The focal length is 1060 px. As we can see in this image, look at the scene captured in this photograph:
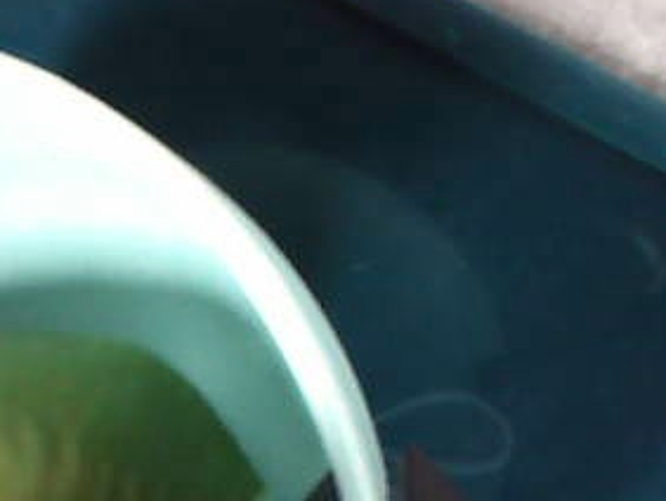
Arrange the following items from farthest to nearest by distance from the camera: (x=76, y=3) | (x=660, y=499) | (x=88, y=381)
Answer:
(x=76, y=3), (x=660, y=499), (x=88, y=381)

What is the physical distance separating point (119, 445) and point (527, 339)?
74 millimetres

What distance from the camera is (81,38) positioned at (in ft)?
0.607

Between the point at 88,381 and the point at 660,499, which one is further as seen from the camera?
the point at 660,499

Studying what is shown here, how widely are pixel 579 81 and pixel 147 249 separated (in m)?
0.074

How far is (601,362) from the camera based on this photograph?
0.548 feet

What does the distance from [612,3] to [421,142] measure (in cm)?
3.8

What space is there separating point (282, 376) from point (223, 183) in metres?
0.057

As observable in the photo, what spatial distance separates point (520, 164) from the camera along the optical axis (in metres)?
0.170

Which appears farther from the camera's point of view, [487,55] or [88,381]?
[487,55]

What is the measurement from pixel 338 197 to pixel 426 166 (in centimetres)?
1.5

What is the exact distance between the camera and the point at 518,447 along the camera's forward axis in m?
0.169

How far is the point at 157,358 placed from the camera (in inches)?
5.31

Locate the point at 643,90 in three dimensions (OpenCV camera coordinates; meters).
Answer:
(0.049, -0.025, 0.164)

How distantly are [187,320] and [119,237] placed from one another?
14 millimetres

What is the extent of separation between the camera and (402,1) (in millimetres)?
172

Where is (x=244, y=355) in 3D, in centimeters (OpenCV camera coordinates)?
(-1.1, 1.3, 13.5)

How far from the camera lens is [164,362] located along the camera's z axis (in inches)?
5.30

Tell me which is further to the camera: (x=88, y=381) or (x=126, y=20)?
(x=126, y=20)

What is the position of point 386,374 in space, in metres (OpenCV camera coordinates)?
(0.009, 0.020, 0.174)

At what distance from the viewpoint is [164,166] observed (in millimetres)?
98

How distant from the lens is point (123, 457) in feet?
0.394

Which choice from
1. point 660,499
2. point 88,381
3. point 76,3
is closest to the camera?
point 88,381
